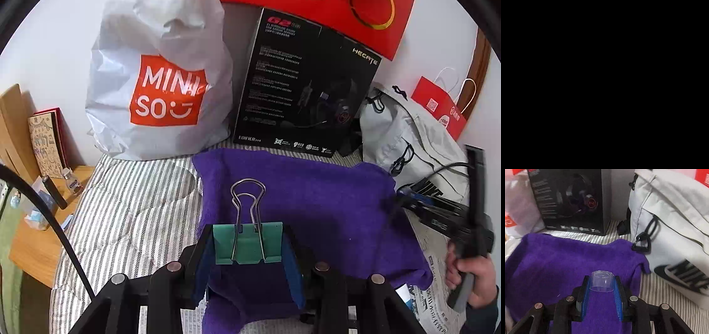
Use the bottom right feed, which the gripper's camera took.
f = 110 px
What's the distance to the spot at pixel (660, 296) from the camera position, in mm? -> 174 millimetres
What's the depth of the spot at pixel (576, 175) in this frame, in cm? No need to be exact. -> 17 centimetres
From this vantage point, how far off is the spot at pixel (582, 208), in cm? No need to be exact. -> 23 centimetres
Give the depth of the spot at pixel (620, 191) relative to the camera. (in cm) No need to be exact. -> 27 centimetres
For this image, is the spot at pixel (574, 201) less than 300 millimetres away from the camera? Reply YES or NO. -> YES
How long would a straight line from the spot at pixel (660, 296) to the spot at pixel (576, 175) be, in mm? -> 301 millimetres
